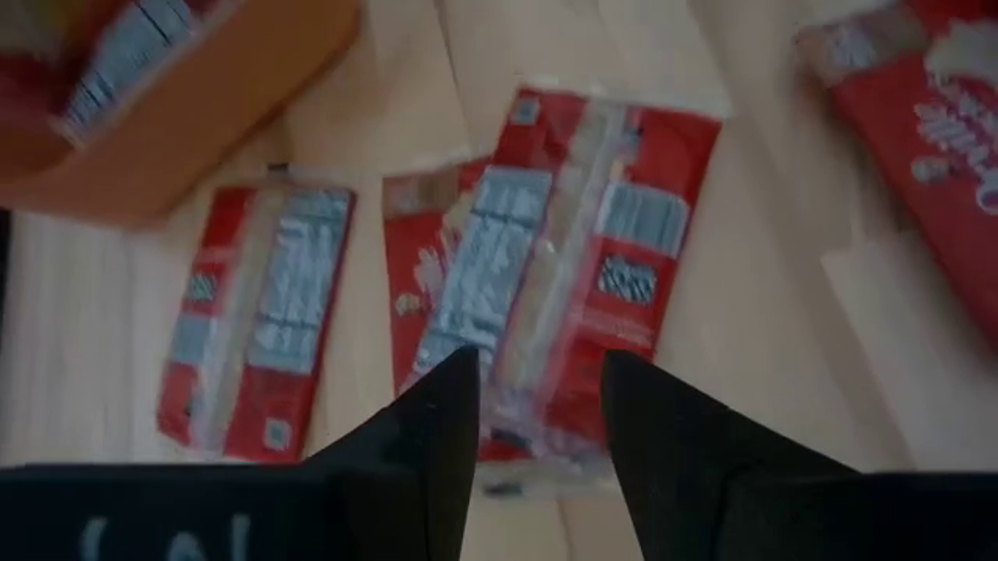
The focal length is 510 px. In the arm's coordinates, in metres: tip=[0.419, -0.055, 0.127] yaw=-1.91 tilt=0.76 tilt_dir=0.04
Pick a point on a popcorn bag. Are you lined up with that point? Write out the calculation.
Popcorn bag: pixel (244, 360)
Spot straight below the gripper: (623, 421)
Offset right in the image ≈ -0.204 m
Offset up in the image ≈ 0.038 m
Image right, in the arm's axes = (cos(yaw), sin(yaw)) = (cos(-1.91), sin(-1.91)) = (-0.333, -0.943)
Image up, in the arm's axes = (-sin(yaw), cos(yaw)) = (0.943, -0.333)
Move = offset right × image right + offset up × image up = -0.204 × (-0.333, -0.943) + 0.038 × (0.943, -0.333) = (0.104, 0.180) m
New position = tip + move = (0.419, -0.055) + (0.104, 0.180) = (0.523, 0.125) m
Length of the move = √(0.104² + 0.180²) = 0.208 m
Lined up (within 0.02 m)? 0.208 ≥ 0.02, so no
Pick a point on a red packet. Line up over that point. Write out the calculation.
Red packet: pixel (902, 59)
Spot straight below the gripper: (623, 421)
Offset right in the image ≈ 0.125 m
Offset up in the image ≈ 0.134 m
Image right, in the arm's axes = (cos(yaw), sin(yaw)) = (cos(-1.91), sin(-1.91)) = (-0.333, -0.943)
Image up, in the arm's axes = (-sin(yaw), cos(yaw)) = (0.943, -0.333)
Move = offset right × image right + offset up × image up = 0.125 × (-0.333, -0.943) + 0.134 × (0.943, -0.333) = (0.085, -0.162) m
New position = tip + move = (0.419, -0.055) + (0.085, -0.162) = (0.504, -0.217) m
Length of the move = √(0.085² + (-0.162)²) = 0.183 m
Lined up already (within 0.02 m)? 0.183 ≥ 0.02, so no
